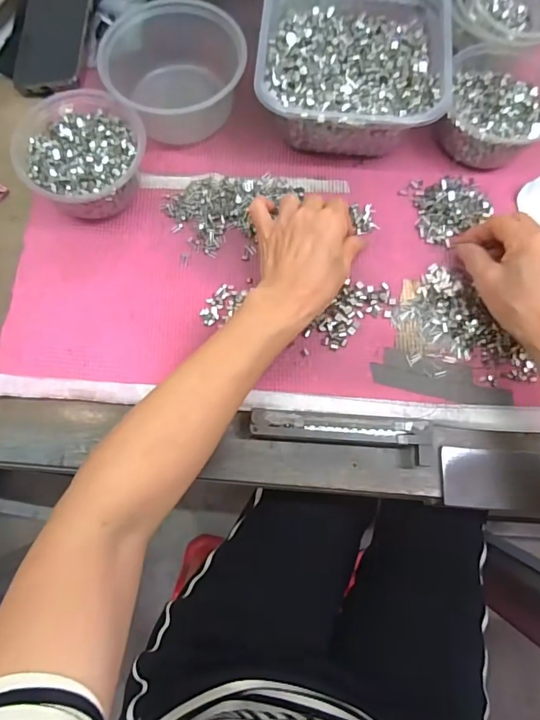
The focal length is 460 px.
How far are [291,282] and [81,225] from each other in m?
0.228

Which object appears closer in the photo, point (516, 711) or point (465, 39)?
point (465, 39)

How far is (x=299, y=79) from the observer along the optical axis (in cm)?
44.0

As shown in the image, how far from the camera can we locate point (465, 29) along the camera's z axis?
471mm

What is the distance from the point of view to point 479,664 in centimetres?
48.8

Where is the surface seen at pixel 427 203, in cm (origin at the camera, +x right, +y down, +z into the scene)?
(15.3, -15.3, 46.0)

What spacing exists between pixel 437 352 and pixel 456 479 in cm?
11.1

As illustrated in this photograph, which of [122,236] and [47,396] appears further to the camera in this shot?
[122,236]

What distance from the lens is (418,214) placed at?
46.1cm

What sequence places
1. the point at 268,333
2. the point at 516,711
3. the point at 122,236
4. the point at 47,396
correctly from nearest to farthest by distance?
1. the point at 268,333
2. the point at 47,396
3. the point at 122,236
4. the point at 516,711

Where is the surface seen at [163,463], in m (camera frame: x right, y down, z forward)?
(-0.071, 0.069, 0.303)

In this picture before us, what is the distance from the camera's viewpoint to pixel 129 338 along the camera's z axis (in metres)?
0.420

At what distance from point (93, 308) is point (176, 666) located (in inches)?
14.57

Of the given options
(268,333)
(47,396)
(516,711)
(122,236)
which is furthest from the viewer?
(516,711)

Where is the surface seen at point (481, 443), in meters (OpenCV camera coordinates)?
(0.183, 0.072, 0.404)

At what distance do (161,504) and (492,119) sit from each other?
471 millimetres

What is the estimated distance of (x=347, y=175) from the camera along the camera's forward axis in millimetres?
475

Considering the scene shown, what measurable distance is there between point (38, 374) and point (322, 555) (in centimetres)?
39.3

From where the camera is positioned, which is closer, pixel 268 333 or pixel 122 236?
pixel 268 333

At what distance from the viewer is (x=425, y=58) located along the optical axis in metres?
0.447

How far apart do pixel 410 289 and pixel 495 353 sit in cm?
9.5

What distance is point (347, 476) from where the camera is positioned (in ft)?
1.311

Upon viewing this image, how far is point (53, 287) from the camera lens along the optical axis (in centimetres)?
42.6
